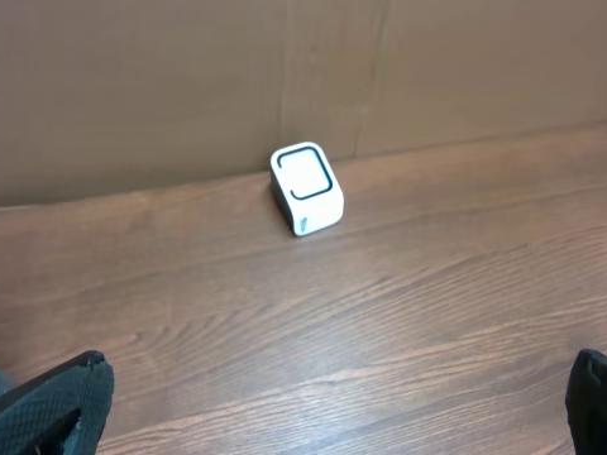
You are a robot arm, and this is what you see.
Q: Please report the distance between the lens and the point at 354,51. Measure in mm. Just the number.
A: 598
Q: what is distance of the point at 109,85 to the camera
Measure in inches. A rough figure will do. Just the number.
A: 22
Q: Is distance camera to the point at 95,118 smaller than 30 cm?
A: Nope.
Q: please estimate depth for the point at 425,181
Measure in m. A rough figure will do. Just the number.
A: 0.76
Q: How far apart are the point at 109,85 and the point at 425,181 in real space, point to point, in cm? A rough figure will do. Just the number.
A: 54
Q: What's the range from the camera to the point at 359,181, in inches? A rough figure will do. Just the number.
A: 30
